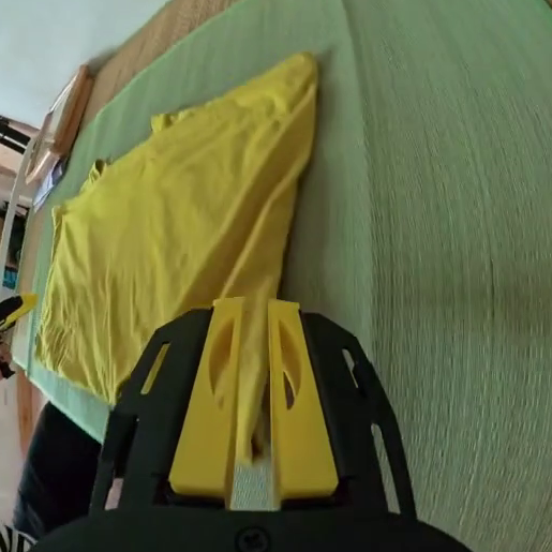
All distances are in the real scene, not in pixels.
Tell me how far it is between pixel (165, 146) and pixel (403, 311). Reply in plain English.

About 0.392 m.

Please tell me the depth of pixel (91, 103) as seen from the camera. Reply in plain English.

It's 0.738 m away.

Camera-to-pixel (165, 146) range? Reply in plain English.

Somewhere near 0.410 m.

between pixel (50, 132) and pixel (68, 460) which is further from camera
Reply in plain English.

Pixel (50, 132) lies farther out.

